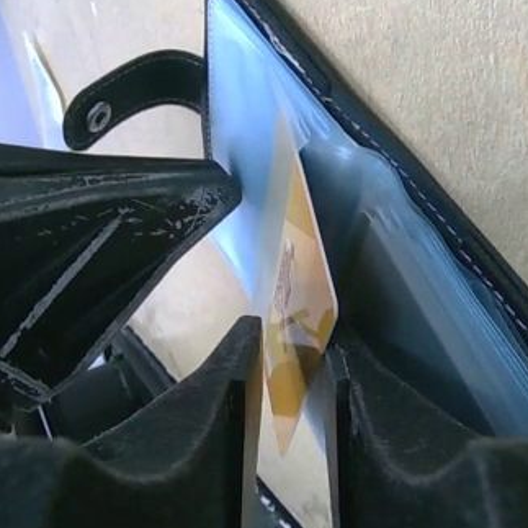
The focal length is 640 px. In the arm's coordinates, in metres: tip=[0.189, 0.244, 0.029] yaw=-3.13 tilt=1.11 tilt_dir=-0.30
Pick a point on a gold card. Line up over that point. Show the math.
Gold card: pixel (303, 309)
Spot straight below the gripper: (308, 322)
Offset right in the image ≈ -0.003 m
Offset up in the image ≈ 0.001 m
Image right, in the arm's axes = (cos(yaw), sin(yaw)) = (cos(-3.13), sin(-3.13)) = (-1.000, -0.012)
Image up, in the arm's axes = (-sin(yaw), cos(yaw)) = (0.012, -1.000)
Move = offset right · image right + offset up · image up = -0.003 · (-1.000, -0.012) + 0.001 · (0.012, -1.000) = (0.003, -0.001) m
Goal = tip + move = (0.189, 0.244) + (0.003, -0.001) = (0.192, 0.243) m
Distance to move = √(0.003² + (-0.001)²) = 0.003 m
Lined up before moving (within 0.02 m)? 0.003 < 0.02, so yes
